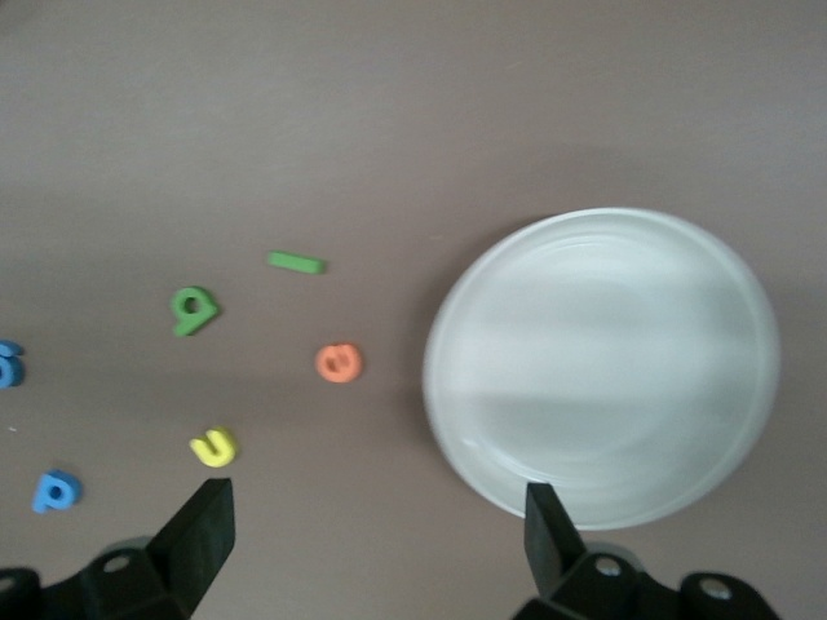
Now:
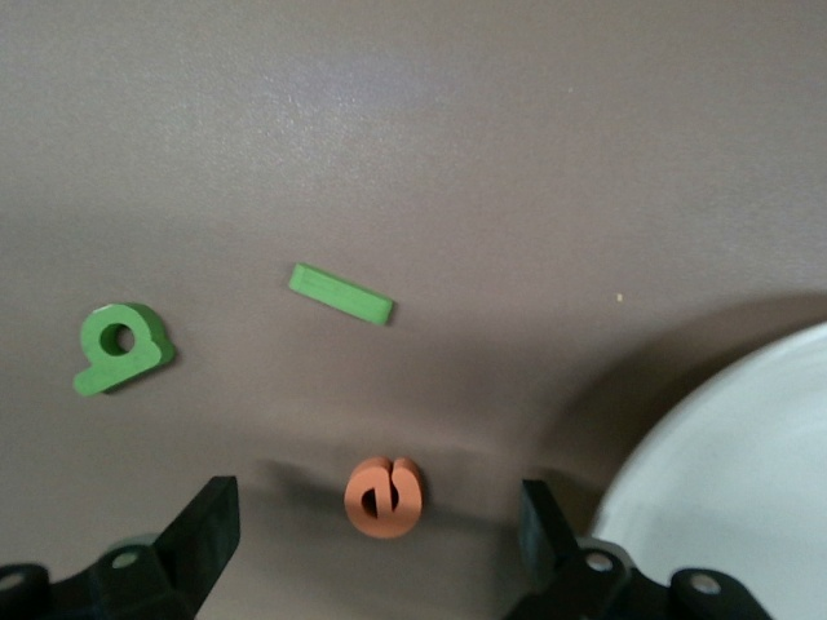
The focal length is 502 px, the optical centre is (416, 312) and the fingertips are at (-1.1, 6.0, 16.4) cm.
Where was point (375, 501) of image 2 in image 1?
[333, 364]
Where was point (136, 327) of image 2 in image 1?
[199, 297]
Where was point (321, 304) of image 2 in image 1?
[286, 269]
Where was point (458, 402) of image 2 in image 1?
[364, 306]
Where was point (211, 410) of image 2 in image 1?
[243, 335]
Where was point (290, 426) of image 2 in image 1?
[283, 336]
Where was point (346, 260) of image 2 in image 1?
[294, 244]
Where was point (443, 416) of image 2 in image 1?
[359, 315]
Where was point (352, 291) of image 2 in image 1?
[299, 259]
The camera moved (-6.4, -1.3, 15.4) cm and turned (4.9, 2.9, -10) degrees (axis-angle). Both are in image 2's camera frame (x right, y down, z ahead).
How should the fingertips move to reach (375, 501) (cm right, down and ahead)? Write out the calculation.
In image 1: (333, 364)
Lens distortion: small
Corrected for the turn = (333, 364) rotated by (-4.9, -2.9, 10) degrees = (294, 391)
Parallax in y = 391 - 501 = -110 px
Pixels from centre = 391 - 312 = 79 px
Depth = (focal length * move down - pixels from centre * move ahead) / parallax = (502 * (-1.3) - 79 * 15.4) / (-110) = (-652.6 - 1216.6) / (-110) = -1869.2 / (-110) = 17.0 cm
Right of the camera = (x - centre x) * depth / focal length = (375 - 416) * 17.0 / 502 = -1.4 cm
Down from the camera = (y - centre y) * depth / focal length = (501 - 312) * 17.0 / 502 = 6.4 cm
Offset = (right, down, depth) - fingertips = (-1.4, 6.4, 17.0) - (-1.1, 6.0, 16.4) = (-0.3, 0.4, 0.6) cm
Between the fingers? maybe
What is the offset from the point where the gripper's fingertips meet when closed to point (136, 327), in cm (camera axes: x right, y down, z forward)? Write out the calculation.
In image 1: (199, 297)
Lens distortion: small
Corrected for the turn = (199, 297) rotated by (-4.9, -2.9, 10) degrees = (171, 299)
Parallax in x = 171 - 136 = 35 px
Pixels from centre = 171 - 416 = -245 px
Depth = (focal length * move right - pixels from centre * move ahead) / parallax = (502 * (-6.4) - (-245) * 15.4) / 35 = (-3212.8 - (-3773)) / 35 = 560.2 / 35 = 16.0 cm
Right of the camera = (x - centre x) * depth / focal length = (136 - 416) * 16.0 / 502 = -8.9 cm
Down from the camera = (y - centre y) * depth / focal length = (327 - 312) * 16.0 / 502 = 0.5 cm
Offset = (right, down, depth) - fingertips = (-8.9, 0.5, 16.0) - (-1.1, 6.0, 16.4) = (-7.8, -5.5, -0.4) cm
Between the fingers? no
